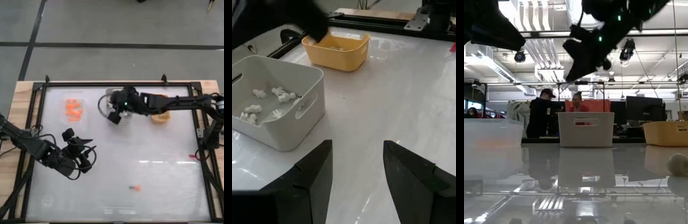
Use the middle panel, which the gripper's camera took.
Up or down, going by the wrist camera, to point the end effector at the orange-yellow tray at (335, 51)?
The answer is up.

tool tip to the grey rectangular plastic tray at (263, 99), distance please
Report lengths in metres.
The fingertips are 0.367 m from the grey rectangular plastic tray at (263, 99).

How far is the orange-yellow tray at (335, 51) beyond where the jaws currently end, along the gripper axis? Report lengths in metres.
About 0.364 m along the axis.

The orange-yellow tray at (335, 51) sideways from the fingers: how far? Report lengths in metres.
Just about 0.022 m left.

